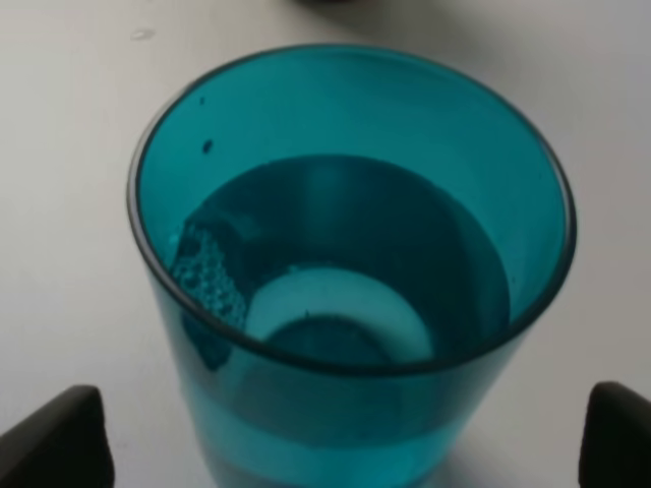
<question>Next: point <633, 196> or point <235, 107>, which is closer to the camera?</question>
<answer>point <235, 107></answer>
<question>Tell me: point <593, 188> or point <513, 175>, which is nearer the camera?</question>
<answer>point <513, 175></answer>
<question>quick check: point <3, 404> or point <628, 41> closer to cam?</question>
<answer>point <3, 404></answer>
